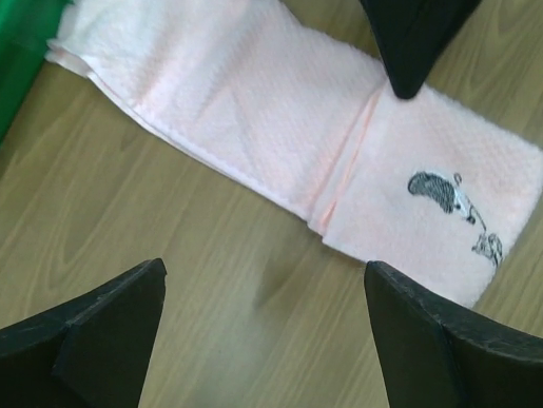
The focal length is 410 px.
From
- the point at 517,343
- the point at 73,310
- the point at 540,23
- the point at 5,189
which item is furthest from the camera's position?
the point at 5,189

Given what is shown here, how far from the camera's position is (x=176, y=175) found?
0.311 meters

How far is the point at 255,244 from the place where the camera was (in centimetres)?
29.7

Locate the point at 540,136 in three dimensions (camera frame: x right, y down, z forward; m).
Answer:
(0.187, -0.047, 0.283)

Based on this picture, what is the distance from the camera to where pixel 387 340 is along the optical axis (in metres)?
0.129

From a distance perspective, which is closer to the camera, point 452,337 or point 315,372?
point 452,337

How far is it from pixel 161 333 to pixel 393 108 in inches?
9.11

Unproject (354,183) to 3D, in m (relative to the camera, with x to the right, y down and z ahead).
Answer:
(0.058, -0.014, 0.288)

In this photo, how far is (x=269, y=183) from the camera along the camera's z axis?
297mm

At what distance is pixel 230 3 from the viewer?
0.322 m

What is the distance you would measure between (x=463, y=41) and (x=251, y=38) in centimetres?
15.5

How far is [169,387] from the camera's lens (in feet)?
0.954

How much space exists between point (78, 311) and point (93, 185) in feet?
0.796

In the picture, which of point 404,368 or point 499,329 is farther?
point 404,368

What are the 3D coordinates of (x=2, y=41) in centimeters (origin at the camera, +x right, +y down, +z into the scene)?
(-18.0, -10.8, 28.2)

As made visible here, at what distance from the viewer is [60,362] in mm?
85

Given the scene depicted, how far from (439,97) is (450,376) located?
0.821 feet

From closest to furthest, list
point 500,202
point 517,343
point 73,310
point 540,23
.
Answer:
point 517,343 < point 73,310 < point 500,202 < point 540,23

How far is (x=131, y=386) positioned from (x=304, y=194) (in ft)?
0.631

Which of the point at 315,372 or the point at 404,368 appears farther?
the point at 315,372

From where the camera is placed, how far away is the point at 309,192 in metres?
0.292

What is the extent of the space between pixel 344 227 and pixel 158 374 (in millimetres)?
170

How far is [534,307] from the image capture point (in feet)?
0.880
